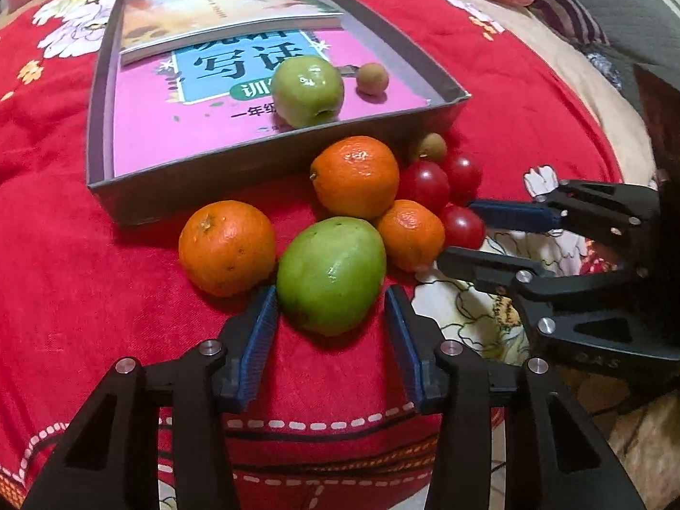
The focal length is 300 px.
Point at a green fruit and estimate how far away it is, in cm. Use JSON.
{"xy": [331, 274], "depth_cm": 10.6}
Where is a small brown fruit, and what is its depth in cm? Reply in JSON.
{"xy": [370, 77], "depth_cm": 18.6}
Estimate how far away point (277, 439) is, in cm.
9.6
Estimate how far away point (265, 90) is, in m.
0.18
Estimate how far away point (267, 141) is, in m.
0.12
